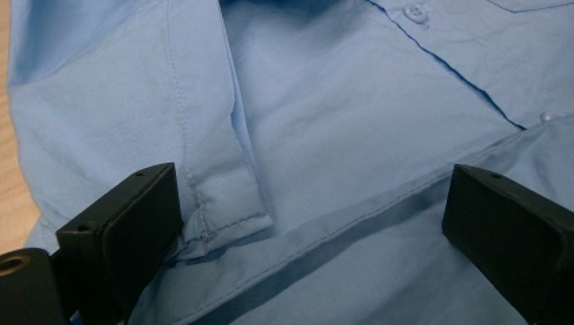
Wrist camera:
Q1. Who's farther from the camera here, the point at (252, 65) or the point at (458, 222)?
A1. point at (252, 65)

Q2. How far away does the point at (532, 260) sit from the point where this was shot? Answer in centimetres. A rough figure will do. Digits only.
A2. 6

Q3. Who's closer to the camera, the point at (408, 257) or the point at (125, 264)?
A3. point at (125, 264)

